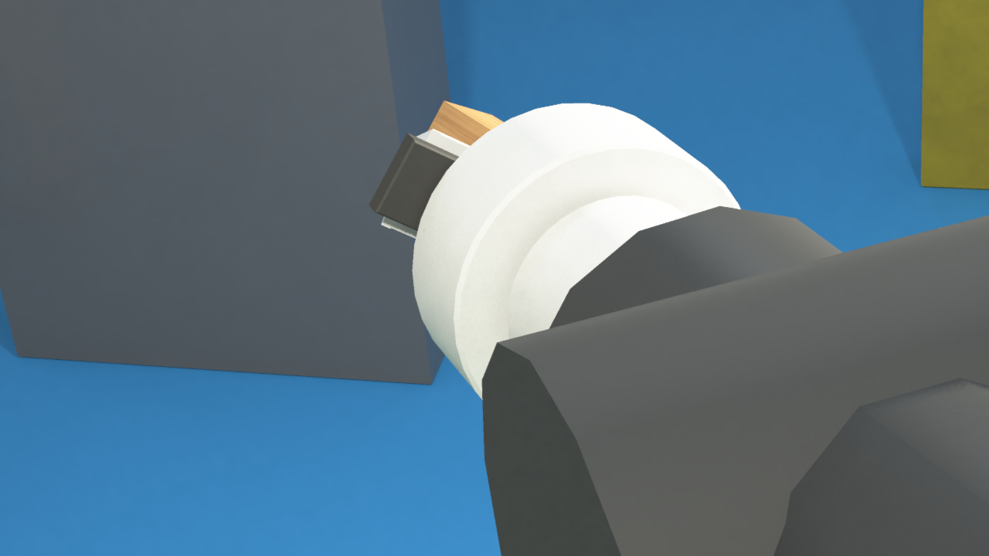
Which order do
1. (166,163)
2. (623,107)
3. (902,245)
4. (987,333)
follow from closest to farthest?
(987,333) → (902,245) → (166,163) → (623,107)

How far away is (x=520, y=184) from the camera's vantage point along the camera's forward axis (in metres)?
0.487

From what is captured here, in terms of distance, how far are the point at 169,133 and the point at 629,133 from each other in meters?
1.668

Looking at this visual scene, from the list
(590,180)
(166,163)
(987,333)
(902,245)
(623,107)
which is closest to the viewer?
(987,333)

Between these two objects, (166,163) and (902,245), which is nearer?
(902,245)

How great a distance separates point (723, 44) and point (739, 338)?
243.4 centimetres

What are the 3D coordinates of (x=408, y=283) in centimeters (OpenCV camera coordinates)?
(-8.3, 0.5, 216.2)

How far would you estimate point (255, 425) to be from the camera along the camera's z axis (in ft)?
7.226

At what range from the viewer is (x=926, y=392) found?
0.356m

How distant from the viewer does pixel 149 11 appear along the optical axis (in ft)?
6.750

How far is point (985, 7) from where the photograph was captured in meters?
2.314

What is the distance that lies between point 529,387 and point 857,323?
0.055 m

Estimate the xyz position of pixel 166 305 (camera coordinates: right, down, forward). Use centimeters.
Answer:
(-32.8, 2.7, 224.8)

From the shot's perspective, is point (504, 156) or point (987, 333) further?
point (504, 156)

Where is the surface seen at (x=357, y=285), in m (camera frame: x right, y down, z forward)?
(-0.133, 0.007, 2.178)

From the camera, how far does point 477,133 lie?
0.563m

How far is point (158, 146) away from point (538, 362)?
180.8cm

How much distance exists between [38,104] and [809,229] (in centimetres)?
177.9

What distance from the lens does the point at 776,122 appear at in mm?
2601

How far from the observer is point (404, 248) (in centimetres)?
214.0

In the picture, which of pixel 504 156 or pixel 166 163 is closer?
pixel 504 156

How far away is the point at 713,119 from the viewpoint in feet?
8.596
